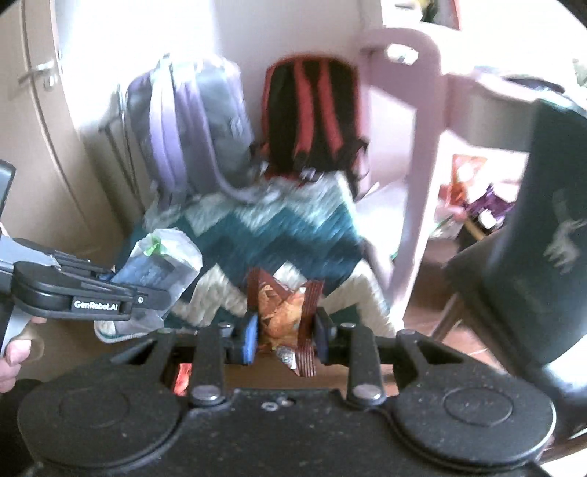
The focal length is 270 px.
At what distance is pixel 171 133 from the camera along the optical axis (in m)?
0.546

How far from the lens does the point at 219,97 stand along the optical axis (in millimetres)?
561

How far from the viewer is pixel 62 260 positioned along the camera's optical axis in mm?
180

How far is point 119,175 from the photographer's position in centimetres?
81.6

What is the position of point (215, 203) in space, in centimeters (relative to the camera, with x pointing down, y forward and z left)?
(-12.9, 74.2, 20.8)

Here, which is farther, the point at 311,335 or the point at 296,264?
the point at 296,264

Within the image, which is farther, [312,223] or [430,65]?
[312,223]

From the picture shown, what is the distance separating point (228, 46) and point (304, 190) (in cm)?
49.1

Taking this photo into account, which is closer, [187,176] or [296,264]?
[296,264]

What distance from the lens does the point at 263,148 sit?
732 mm

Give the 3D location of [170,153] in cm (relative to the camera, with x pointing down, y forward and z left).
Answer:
(-22.3, 56.6, 27.9)

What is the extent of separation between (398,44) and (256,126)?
494 mm

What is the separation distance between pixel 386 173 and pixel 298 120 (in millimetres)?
369

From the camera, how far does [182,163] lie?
596 mm

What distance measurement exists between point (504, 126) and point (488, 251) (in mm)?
243

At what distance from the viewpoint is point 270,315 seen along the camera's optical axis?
12.7 centimetres

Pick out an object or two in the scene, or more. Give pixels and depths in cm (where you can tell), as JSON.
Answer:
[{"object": "pink chair", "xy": [415, 147], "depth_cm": 38.1}, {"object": "purple suitcase", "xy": [187, 121], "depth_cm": 55.3}, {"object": "dark chair", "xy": [543, 228]}]

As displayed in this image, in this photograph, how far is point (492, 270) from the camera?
0.316m
